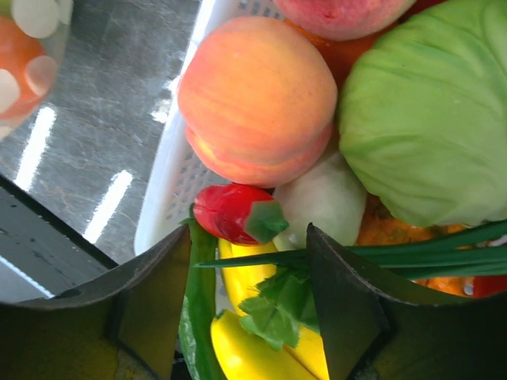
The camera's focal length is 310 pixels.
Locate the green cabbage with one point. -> x=428, y=112
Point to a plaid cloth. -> plaid cloth not found
